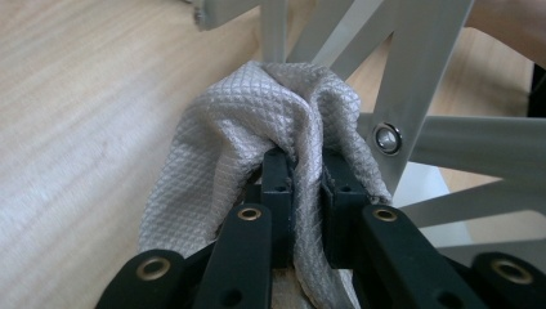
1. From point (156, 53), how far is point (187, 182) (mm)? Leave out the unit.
105
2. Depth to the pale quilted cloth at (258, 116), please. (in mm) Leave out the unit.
97
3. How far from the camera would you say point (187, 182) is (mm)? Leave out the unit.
112
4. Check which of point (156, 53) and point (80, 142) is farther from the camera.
point (156, 53)
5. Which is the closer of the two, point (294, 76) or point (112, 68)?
point (294, 76)
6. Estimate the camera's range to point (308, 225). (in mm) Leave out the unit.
85
